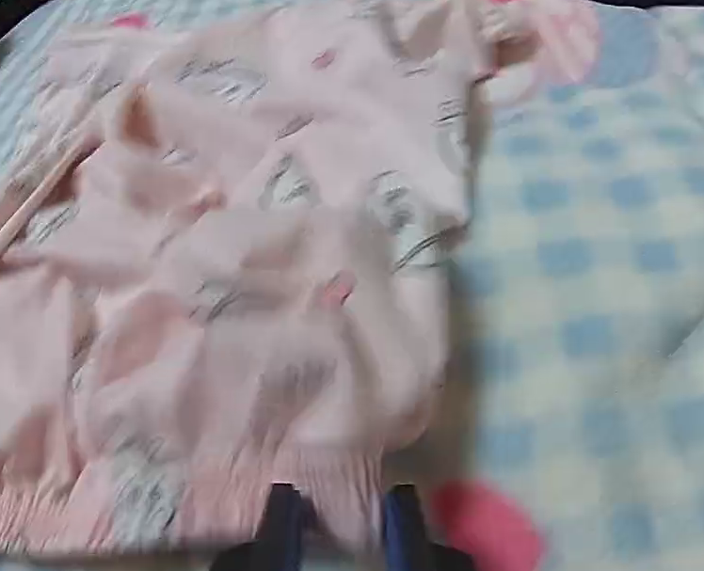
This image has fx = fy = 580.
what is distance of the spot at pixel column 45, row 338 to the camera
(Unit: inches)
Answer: roughly 8.1 in
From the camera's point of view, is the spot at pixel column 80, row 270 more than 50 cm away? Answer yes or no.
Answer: no
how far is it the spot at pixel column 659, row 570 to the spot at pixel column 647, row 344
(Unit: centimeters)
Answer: roughly 6.5 cm
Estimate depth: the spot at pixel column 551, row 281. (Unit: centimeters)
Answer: roughly 17.3 cm
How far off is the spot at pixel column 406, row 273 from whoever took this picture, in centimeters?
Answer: roughly 17.6 cm
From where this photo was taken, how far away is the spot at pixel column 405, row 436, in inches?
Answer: roughly 5.8 in
